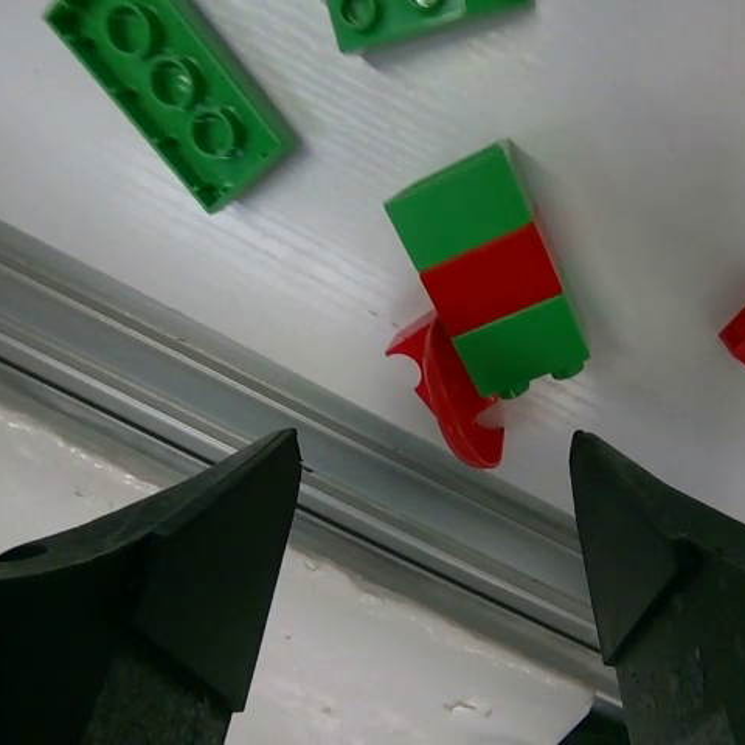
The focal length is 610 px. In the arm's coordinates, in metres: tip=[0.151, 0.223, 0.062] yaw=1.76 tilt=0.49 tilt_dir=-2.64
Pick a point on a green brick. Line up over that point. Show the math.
Green brick: pixel (471, 202)
Spot straight below the gripper: (445, 414)
Gap right in the image ≈ 0.005 m
Gap up in the image ≈ 0.055 m
Image right, in the arm's axes = (cos(yaw), sin(yaw)) = (cos(1.76), sin(1.76)) = (-0.188, 0.982)
Image up, in the arm's axes = (-sin(yaw), cos(yaw)) = (-0.982, -0.188)
Move = gap right × image right + gap up × image up = 0.005 × (-0.188, 0.982) + 0.055 × (-0.982, -0.188) = (-0.055, -0.005) m
Target = tip + move = (0.151, 0.223) + (-0.055, -0.005) = (0.096, 0.218) m
Length of the move = √((-0.055)² + (-0.005)²) = 0.055 m
Lined up to begin with (within 0.02 m)? 0.055 ≥ 0.02, so no
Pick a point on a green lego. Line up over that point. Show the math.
Green lego: pixel (154, 53)
Spot straight below the gripper: (445, 414)
Gap right in the image ≈ -0.083 m
Gap up in the image ≈ 0.090 m
Image right, in the arm's axes = (cos(yaw), sin(yaw)) = (cos(1.76), sin(1.76)) = (-0.188, 0.982)
Image up, in the arm's axes = (-sin(yaw), cos(yaw)) = (-0.982, -0.188)
Move = gap right × image right + gap up × image up = -0.083 × (-0.188, 0.982) + 0.090 × (-0.982, -0.188) = (-0.073, -0.098) m
Target = tip + move = (0.151, 0.223) + (-0.073, -0.098) = (0.078, 0.125) m
Length of the move = √((-0.073)² + (-0.098)²) = 0.122 m
Lined up to begin with (within 0.02 m)? 0.122 ≥ 0.02, so no
